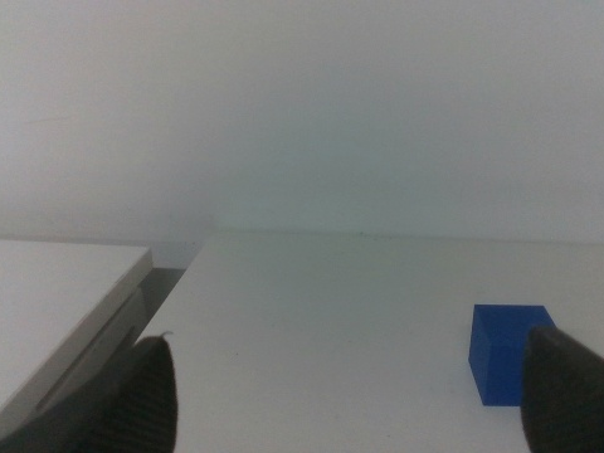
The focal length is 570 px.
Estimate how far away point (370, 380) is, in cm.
41.8
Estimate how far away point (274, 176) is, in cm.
63.5
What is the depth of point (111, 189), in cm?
65.7
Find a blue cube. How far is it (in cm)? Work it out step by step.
Location: (503, 322)
Edges: (504, 406), (514, 305)
Size in pixels = √((514 − 504)² + (406 − 305)²) = 101 px
Actual size ≈ 7.1 cm
Distance from the camera = focal length × actual size ÷ size in pixels = 570 × 7.1 ÷ 101 = 40.1 cm
